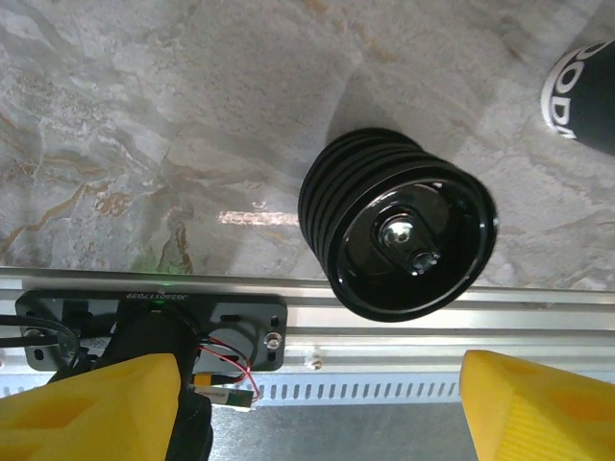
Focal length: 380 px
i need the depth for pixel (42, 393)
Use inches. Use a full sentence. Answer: The estimated depth of pixel (42, 393) from the camera is 2.8 in.
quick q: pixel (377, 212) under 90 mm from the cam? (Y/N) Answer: N
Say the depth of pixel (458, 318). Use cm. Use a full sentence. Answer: The distance between the lens and pixel (458, 318) is 33.7 cm.
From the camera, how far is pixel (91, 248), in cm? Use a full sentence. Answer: Pixel (91, 248) appears at a camera distance of 27.1 cm.
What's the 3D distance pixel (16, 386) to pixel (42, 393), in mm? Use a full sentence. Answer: The distance from pixel (16, 386) to pixel (42, 393) is 324 mm.
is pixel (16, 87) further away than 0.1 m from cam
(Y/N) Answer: Y
